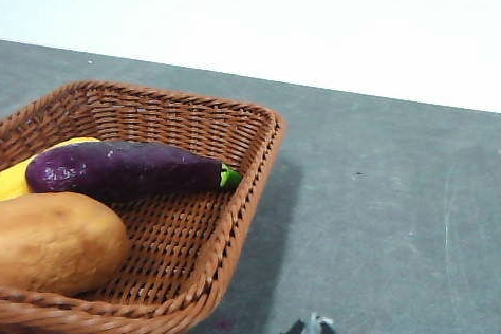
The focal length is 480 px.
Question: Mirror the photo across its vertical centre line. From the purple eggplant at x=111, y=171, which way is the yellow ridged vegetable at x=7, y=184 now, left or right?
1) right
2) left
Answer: 1) right

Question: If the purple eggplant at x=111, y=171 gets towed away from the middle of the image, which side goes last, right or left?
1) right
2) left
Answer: 1) right

